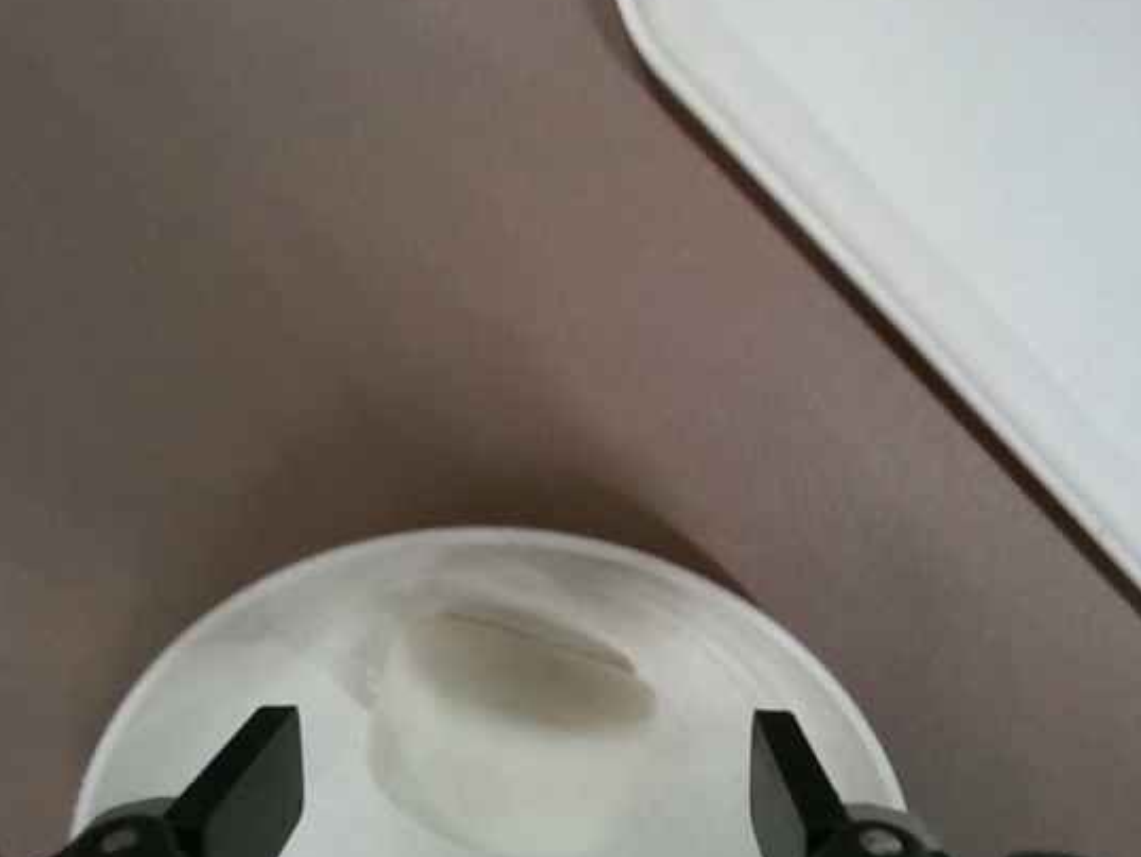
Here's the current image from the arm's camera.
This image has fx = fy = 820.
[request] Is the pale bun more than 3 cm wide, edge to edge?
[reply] Yes
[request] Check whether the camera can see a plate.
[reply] Yes
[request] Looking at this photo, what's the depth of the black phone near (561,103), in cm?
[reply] I can't tell, because I don't see any black phone.
